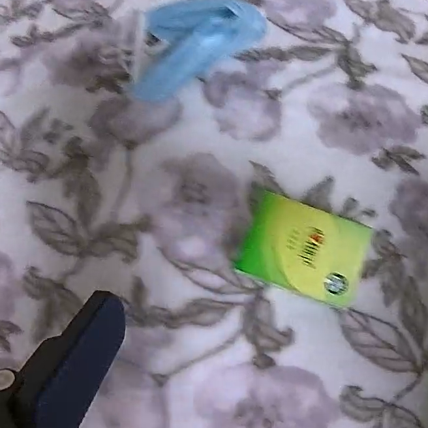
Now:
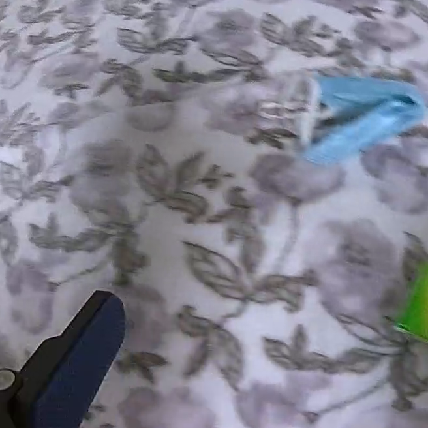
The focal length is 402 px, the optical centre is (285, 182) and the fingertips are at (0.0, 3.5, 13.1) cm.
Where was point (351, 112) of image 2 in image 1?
[177, 40]
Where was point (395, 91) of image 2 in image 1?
[213, 6]
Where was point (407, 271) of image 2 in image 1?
[253, 206]
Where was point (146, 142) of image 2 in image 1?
out of view
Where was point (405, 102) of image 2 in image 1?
[225, 15]
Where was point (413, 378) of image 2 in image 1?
[271, 329]
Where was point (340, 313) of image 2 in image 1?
[179, 259]
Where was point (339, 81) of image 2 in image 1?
[169, 10]
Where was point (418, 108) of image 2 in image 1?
[241, 20]
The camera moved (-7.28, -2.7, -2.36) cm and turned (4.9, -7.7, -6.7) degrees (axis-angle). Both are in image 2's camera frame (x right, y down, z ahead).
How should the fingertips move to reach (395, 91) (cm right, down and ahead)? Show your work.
In image 1: (213, 6)
Lens distortion: too large to triangulate
Depth ≈ 25.1 cm
Right of the camera ≈ 7.2 cm
Down from the camera ≈ -5.9 cm
From the fingertips = (right, down, depth) - fingertips = (7.2, -5.9, 25.1) - (0.0, 3.5, 13.1) = (7.2, -9.4, 12.0) cm
Between the fingers? no
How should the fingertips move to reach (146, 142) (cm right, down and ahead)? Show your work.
In image 1: out of view, so can't triangulate
Depth ≈ 31.5 cm
Right of the camera ≈ -11.4 cm
Down from the camera ≈ -3.2 cm
From the fingertips = (right, down, depth) - fingertips = (-11.4, -3.2, 31.5) - (0.0, 3.5, 13.1) = (-11.4, -6.7, 18.4) cm
Between the fingers? no
